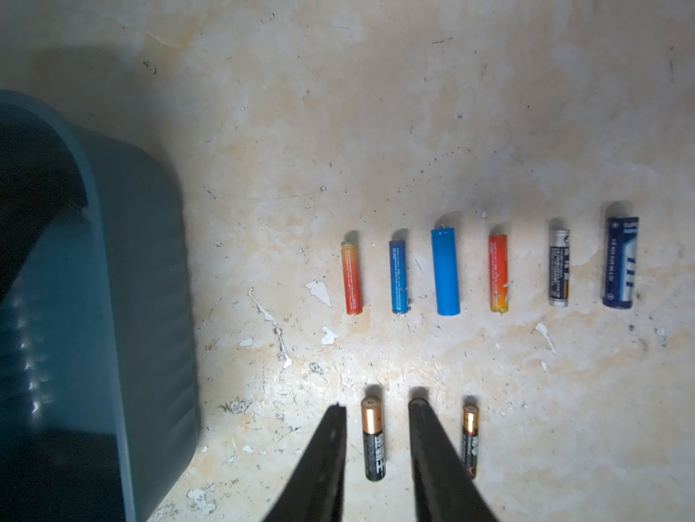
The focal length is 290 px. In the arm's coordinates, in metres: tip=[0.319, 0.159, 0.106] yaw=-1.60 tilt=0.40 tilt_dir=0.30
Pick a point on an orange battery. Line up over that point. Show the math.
Orange battery: at (349, 249)
Going straight down, the gripper lands at: (386, 326)
Gap right in the picture: about -0.022 m
Gap up in the picture: about 0.047 m
Picture right, in the arm's axes = (cos(yaw), sin(yaw)) = (cos(-1.60), sin(-1.60)) = (-0.029, -1.000)
Picture up, in the arm's axes = (-sin(yaw), cos(yaw)) = (1.000, -0.029)
Move = gap right * picture right + gap up * picture up = -0.022 * (-0.029, -1.000) + 0.047 * (1.000, -0.029) = (0.048, 0.021) m
Target = tip + move = (0.319, 0.159) + (0.048, 0.021) = (0.367, 0.180) m
Length of the move = sqrt(0.048^2 + 0.021^2) = 0.052 m
Lined up before moving (within 0.02 m)? 0.052 >= 0.02, so no
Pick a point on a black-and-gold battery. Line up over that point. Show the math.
Black-and-gold battery: at (372, 406)
Going straight down, the gripper lands at: (386, 326)
Gap right in the picture: about -0.008 m
Gap up in the picture: about -0.046 m
Picture right, in the arm's axes = (cos(yaw), sin(yaw)) = (cos(-1.60), sin(-1.60)) = (-0.029, -1.000)
Picture up, in the arm's axes = (-sin(yaw), cos(yaw)) = (1.000, -0.029)
Move = gap right * picture right + gap up * picture up = -0.008 * (-0.029, -1.000) + (-0.046) * (1.000, -0.029) = (-0.046, 0.009) m
Target = tip + move = (0.319, 0.159) + (-0.046, 0.009) = (0.273, 0.168) m
Length of the move = sqrt((-0.046)^2 + 0.009^2) = 0.047 m
Lined up before moving (within 0.02 m)? 0.047 >= 0.02, so no
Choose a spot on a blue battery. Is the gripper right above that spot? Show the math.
Blue battery: at (622, 227)
Going straight down, the gripper lands at: (386, 326)
Gap right in the picture: about 0.127 m
Gap up in the picture: about 0.061 m
Picture right, in the arm's axes = (cos(yaw), sin(yaw)) = (cos(-1.60), sin(-1.60)) = (-0.029, -1.000)
Picture up, in the arm's axes = (-sin(yaw), cos(yaw)) = (1.000, -0.029)
Move = gap right * picture right + gap up * picture up = 0.127 * (-0.029, -1.000) + 0.061 * (1.000, -0.029) = (0.057, -0.129) m
Target = tip + move = (0.319, 0.159) + (0.057, -0.129) = (0.376, 0.030) m
Length of the move = sqrt(0.057^2 + (-0.129)^2) = 0.141 m
Lined up (within 0.02 m)? 0.141 >= 0.02, so no
